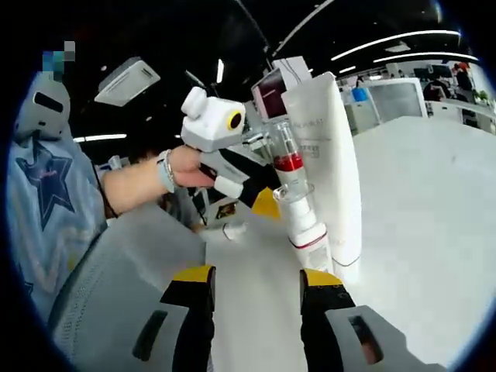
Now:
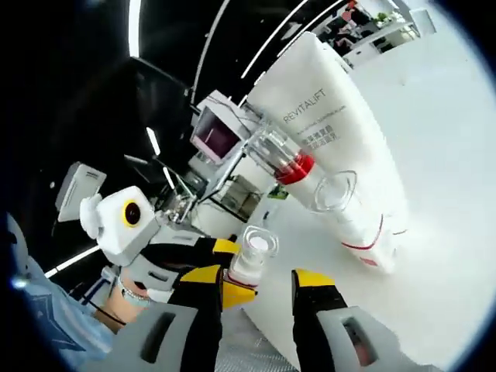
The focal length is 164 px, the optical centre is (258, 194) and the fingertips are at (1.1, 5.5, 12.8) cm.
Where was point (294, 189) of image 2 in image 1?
[282, 175]
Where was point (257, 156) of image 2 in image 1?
[269, 142]
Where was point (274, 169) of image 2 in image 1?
[275, 155]
